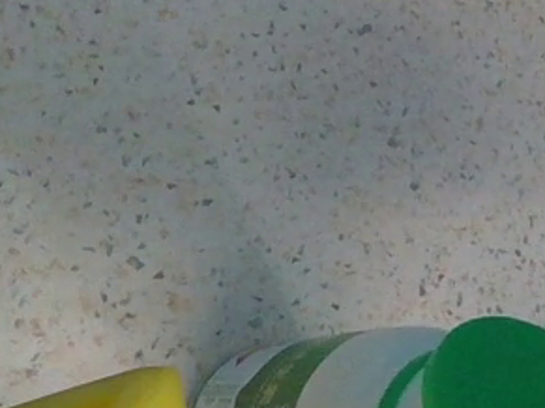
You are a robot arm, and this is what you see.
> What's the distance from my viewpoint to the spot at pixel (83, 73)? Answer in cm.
22.0 centimeters.
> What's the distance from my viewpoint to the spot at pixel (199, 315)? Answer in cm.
21.9 centimeters.
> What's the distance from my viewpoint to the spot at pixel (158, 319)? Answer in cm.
21.3 centimeters.
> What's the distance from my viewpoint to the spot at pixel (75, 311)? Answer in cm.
20.5 centimeters.
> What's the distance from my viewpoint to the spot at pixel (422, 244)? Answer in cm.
25.6 centimeters.
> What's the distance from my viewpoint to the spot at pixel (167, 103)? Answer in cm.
22.9 centimeters.
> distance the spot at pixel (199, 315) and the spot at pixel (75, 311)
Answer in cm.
Roughly 3.4 centimeters.
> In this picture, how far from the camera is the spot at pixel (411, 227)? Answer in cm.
Looks like 25.5 centimeters.
